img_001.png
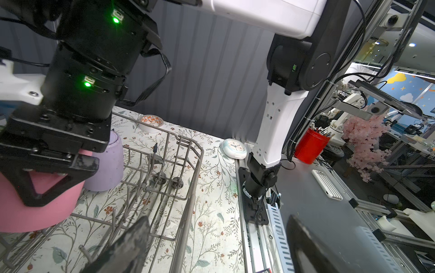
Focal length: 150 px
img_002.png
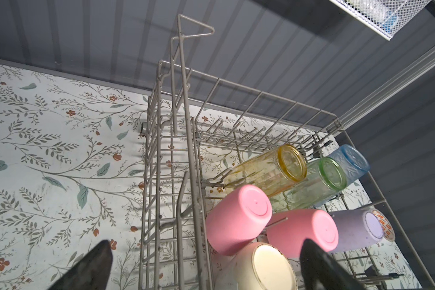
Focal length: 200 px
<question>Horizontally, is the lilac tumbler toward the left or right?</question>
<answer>Right.</answer>
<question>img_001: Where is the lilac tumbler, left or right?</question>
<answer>Left.</answer>
